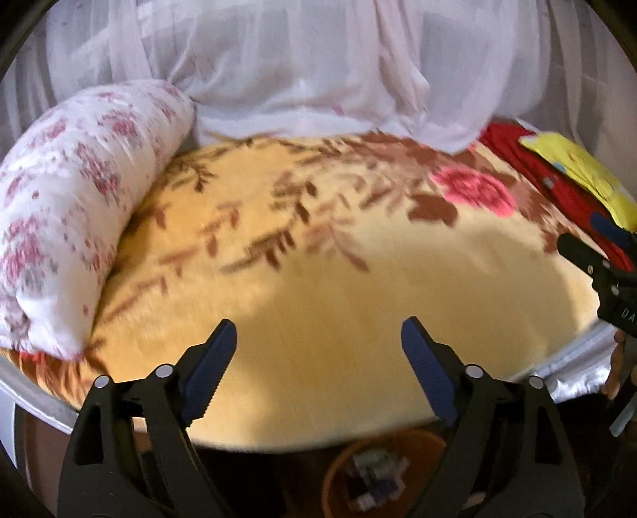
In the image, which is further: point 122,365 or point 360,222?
point 360,222

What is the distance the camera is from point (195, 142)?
589mm

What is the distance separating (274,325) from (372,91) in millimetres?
577

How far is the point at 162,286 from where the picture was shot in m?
0.243

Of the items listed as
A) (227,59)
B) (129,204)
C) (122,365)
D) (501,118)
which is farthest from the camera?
(501,118)

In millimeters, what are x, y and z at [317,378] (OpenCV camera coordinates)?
(-3, 91, 171)

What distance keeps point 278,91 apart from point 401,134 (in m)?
0.341

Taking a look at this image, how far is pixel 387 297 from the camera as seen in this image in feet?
0.719

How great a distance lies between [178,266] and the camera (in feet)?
0.880

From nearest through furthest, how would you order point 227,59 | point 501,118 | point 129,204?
point 129,204
point 227,59
point 501,118

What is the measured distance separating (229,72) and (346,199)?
18.59 inches

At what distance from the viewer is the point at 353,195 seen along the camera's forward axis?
0.380 m

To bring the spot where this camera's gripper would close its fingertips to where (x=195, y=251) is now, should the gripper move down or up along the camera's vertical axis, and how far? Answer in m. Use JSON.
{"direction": "up", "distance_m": 0.045}

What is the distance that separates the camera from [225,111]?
544 millimetres

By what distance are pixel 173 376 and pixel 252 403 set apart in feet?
0.384

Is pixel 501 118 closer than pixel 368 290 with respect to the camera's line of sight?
No

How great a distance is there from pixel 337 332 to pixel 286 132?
53.8 cm

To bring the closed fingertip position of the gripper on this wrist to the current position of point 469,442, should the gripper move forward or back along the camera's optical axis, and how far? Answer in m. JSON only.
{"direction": "back", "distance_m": 0.090}

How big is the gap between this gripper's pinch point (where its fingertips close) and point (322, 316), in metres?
0.081

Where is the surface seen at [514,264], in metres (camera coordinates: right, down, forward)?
(0.253, 0.008, 0.244)

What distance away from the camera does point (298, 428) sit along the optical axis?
0.154 meters

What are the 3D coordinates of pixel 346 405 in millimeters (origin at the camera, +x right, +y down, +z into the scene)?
(20, 110, 160)

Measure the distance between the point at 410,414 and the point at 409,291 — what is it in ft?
0.372

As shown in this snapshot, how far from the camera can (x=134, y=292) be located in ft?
0.755

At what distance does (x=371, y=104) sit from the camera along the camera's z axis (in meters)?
0.521

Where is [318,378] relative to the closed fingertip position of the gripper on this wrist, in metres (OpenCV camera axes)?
(-0.001, 0.056, 0.041)

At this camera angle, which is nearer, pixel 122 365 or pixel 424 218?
pixel 122 365
